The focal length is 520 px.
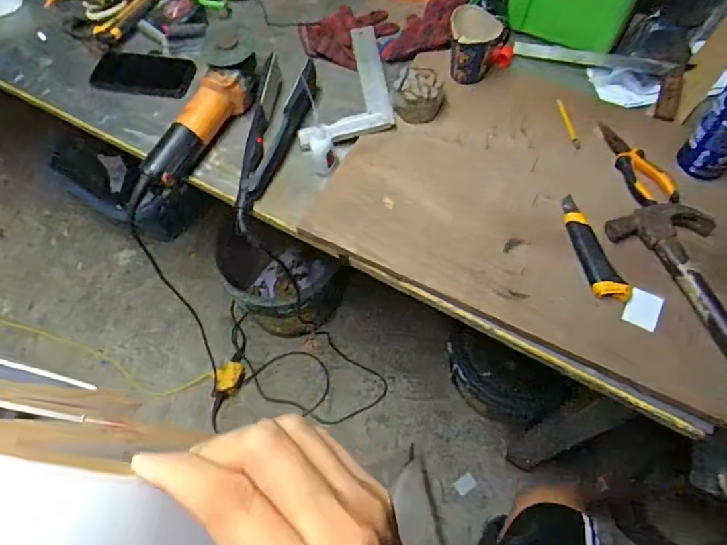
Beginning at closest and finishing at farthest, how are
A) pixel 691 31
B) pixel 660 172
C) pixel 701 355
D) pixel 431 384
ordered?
pixel 701 355, pixel 660 172, pixel 691 31, pixel 431 384

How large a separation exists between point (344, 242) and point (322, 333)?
2.351ft

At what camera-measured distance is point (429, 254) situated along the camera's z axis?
700 millimetres

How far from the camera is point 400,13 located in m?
0.960

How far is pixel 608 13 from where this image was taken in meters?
0.835

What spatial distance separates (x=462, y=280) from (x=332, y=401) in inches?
30.83

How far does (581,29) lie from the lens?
0.855 m

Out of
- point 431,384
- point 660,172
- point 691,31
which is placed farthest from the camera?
point 431,384

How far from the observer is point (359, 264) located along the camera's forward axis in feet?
2.402

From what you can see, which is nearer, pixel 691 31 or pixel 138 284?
pixel 691 31

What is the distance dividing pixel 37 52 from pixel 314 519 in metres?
1.068

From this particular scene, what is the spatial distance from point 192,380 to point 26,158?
98.0cm

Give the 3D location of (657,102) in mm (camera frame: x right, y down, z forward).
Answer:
(447, -259, 791)

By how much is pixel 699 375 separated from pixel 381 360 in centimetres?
86.0

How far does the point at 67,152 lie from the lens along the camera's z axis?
5.501 ft

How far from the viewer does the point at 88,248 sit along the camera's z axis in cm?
159.0

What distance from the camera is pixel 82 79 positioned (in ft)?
2.966

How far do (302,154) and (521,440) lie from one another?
2.518 feet

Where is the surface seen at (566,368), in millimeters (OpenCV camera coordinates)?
(252, 120, 648)

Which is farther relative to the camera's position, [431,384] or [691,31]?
[431,384]

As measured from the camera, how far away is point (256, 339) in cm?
144.2

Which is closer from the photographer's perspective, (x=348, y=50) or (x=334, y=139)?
(x=334, y=139)

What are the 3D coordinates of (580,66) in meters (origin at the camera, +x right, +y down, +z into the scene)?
(0.355, -0.338, 0.850)
